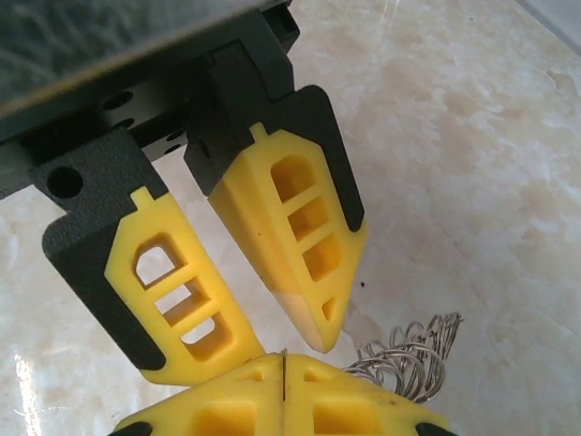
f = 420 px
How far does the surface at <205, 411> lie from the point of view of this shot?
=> 7.1 cm
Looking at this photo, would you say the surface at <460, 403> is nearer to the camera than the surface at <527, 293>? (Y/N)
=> Y
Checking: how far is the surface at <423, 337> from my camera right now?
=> 31.9 cm
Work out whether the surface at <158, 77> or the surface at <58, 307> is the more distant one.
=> the surface at <58, 307>
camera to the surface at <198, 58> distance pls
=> 8.8 cm
